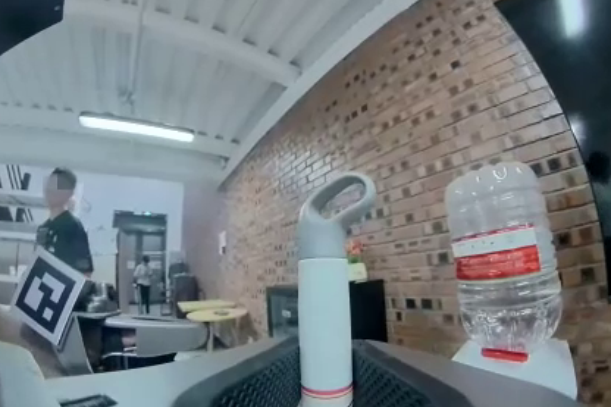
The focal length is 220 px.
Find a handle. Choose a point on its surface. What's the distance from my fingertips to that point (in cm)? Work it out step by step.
Where the fingertips would meet: at (316, 324), depth ≈ 10.7 cm
Handle: at (322, 238), depth ≈ 8.6 cm
Forward = object depth - fingertip depth = 8.6 - 10.7 = -2.1 cm
Right of the fingertips ≈ 0.4 cm
Down from the fingertips ≈ -4.6 cm
Straight-line distance = √(forward² + right² + down²) = √((-2.1)² + 0.4² + (-4.6)²) = 5.1 cm
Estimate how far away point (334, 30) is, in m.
1.552
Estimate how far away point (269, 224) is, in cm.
197.2
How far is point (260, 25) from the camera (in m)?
1.458
